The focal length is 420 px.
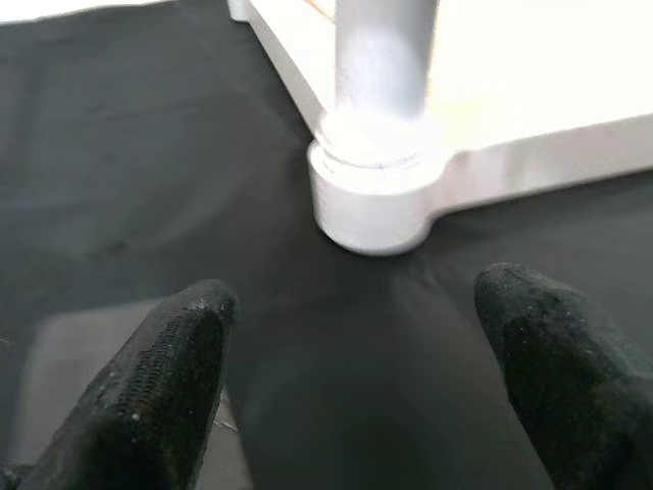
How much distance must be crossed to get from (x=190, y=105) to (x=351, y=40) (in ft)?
0.68

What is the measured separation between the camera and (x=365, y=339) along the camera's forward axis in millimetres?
166

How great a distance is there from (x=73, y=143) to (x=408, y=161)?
24.1 cm

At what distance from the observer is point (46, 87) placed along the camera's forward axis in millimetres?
359

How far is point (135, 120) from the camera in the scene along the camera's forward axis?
0.31 meters

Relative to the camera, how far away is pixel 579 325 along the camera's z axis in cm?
6.8

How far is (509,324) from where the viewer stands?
0.08 metres

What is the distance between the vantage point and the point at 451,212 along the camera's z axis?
8.67 inches

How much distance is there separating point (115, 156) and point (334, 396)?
22.1 cm

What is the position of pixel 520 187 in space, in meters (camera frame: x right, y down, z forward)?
(0.106, -0.030, 0.219)

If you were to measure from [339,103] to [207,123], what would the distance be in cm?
15.5

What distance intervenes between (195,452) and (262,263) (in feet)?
0.43

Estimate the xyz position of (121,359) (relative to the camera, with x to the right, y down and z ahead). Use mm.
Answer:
(-33, 19, 67)

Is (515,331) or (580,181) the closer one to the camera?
(515,331)

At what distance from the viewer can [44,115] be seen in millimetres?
319

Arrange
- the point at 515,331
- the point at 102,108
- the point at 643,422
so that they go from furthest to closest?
the point at 102,108 > the point at 515,331 > the point at 643,422

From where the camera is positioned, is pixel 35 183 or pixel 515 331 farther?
pixel 35 183

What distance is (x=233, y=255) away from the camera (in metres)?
0.20

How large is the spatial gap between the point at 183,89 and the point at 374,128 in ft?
0.78

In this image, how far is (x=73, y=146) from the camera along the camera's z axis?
284 mm

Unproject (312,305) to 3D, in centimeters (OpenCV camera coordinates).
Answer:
(-0.4, 2.7, 18.0)

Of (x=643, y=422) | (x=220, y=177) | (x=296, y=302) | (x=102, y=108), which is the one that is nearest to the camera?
(x=643, y=422)

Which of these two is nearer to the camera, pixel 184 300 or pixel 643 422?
pixel 643 422
